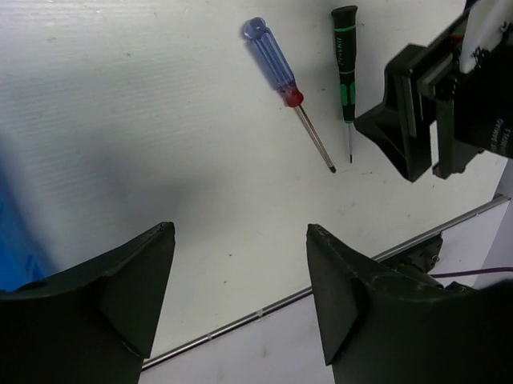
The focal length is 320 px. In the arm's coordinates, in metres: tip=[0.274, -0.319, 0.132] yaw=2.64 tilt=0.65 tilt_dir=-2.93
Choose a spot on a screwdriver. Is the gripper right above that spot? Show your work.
Screwdriver: pixel (269, 56)
Spot straight below the gripper: (168, 155)
Offset right in the picture ≈ 0.082 m
Offset up in the picture ≈ 0.068 m
Picture right, in the arm's axes = (cos(yaw), sin(yaw)) = (cos(2.64), sin(2.64)) = (-0.877, 0.481)
Picture up, in the arm's axes = (-sin(yaw), cos(yaw)) = (-0.481, -0.877)
Move = offset right * picture right + offset up * picture up = 0.082 * (-0.877, 0.481) + 0.068 * (-0.481, -0.877) = (-0.105, -0.020) m
Goal = tip + move = (0.274, -0.319) + (-0.105, -0.020) = (0.169, -0.339) m
Length of the move = sqrt((-0.105)^2 + (-0.020)^2) = 0.107 m
Lined up (within 0.02 m)? 0.107 >= 0.02, so no
